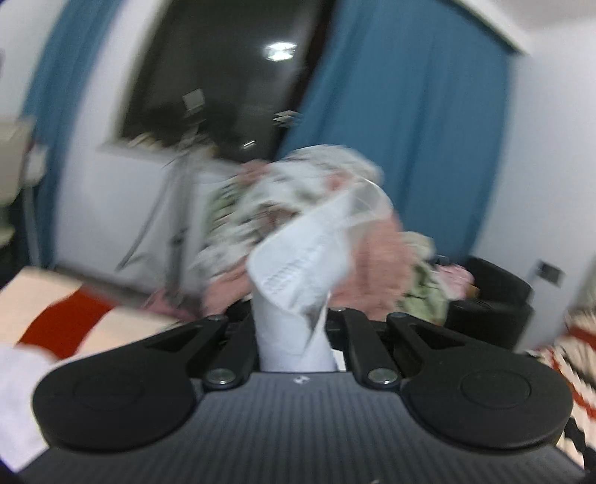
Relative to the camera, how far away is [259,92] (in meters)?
1.431

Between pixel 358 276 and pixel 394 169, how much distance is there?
81.3 cm

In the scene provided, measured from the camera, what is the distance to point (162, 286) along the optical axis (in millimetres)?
1421

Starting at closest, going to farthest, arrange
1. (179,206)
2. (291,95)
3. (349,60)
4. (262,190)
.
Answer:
(262,190), (179,206), (349,60), (291,95)

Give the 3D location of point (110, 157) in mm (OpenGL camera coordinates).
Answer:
(-1098, 415, -1257)

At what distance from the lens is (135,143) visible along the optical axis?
129.0 cm

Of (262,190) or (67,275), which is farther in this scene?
(67,275)

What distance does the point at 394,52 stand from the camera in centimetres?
130.6

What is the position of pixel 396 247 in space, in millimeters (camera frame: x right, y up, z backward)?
(365, -66, -1038)

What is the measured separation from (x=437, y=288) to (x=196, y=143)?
3.959 feet

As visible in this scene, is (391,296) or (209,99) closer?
(391,296)

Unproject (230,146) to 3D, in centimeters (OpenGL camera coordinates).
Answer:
(-40.8, 47.0, -147.7)

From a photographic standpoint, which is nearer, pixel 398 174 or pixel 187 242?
pixel 187 242

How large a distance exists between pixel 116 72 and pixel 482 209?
2537 millimetres

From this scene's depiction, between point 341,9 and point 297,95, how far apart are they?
61.5 cm

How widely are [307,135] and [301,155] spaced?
0.268 metres

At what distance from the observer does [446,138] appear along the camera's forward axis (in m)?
1.486

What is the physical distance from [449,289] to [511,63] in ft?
6.082

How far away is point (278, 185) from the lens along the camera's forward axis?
99.2 cm

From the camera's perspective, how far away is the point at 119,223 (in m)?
1.341

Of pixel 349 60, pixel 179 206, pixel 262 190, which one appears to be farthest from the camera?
pixel 349 60

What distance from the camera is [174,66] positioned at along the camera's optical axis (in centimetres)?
129.1

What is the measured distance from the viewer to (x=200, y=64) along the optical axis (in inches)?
52.08
